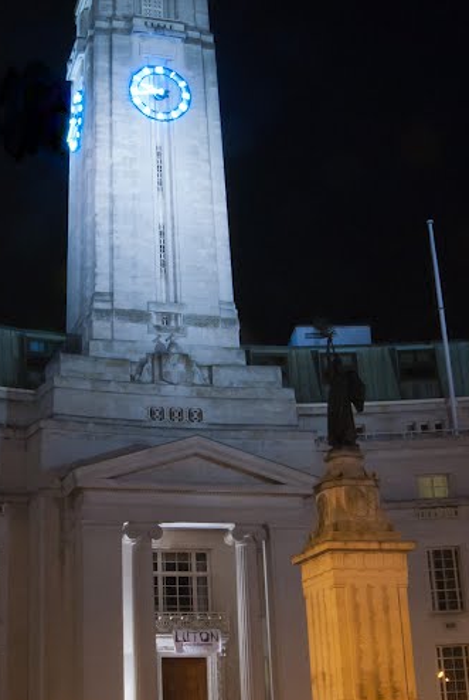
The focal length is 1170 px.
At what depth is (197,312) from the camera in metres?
51.3

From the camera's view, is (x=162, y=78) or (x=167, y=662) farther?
(x=162, y=78)

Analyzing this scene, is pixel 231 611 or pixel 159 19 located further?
pixel 159 19

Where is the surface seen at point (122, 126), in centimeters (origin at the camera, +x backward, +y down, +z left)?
(-5262, -1012, 507)

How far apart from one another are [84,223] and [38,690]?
67.9 feet

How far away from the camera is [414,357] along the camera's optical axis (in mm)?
56581

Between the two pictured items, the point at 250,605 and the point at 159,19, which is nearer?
the point at 250,605

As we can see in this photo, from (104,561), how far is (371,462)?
13137 mm

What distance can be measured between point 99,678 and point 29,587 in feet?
18.2

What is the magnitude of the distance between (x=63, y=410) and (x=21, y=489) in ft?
12.0

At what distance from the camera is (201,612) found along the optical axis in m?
46.3

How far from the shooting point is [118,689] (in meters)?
41.9

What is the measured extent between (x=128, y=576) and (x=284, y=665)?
21.6ft

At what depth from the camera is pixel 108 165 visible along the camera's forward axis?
51.9 metres

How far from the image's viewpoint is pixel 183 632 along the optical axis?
45.4 metres

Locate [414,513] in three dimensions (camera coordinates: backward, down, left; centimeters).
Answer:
(-4965, 678, -744)

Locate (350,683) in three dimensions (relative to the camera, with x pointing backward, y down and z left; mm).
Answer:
(-25229, 7020, -2428)

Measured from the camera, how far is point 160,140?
2098 inches

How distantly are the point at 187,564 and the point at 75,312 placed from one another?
1283cm

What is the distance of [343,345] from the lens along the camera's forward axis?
57.7 metres

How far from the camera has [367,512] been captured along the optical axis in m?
26.8
